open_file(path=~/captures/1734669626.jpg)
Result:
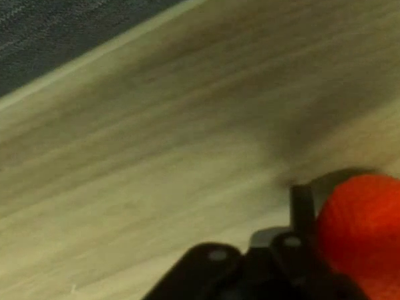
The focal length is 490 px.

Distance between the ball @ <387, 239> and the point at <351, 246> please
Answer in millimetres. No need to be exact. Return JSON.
{"result_mm": 11}
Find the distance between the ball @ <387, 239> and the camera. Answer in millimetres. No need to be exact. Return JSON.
{"result_mm": 141}
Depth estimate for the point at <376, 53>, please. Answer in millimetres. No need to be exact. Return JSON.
{"result_mm": 154}
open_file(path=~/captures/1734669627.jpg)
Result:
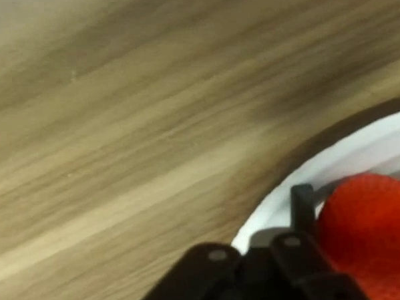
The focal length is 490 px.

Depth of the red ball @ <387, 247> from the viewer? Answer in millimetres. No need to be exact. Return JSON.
{"result_mm": 146}
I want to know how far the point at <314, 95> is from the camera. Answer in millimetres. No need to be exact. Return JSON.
{"result_mm": 167}
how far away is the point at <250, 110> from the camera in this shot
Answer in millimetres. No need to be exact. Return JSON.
{"result_mm": 172}
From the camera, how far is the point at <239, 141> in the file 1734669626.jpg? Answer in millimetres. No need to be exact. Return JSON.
{"result_mm": 171}
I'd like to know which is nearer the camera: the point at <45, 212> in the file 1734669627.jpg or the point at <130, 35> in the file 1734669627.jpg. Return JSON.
{"result": "point at <130, 35> in the file 1734669627.jpg"}
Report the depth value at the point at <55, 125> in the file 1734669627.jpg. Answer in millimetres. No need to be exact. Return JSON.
{"result_mm": 179}
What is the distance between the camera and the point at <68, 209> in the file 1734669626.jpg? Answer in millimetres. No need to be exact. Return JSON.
{"result_mm": 185}
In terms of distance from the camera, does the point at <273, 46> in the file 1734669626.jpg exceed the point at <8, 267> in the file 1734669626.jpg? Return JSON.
{"result": false}
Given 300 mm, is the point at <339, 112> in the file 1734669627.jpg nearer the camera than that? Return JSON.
{"result": true}
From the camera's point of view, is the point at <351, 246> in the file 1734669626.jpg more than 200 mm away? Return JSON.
{"result": false}
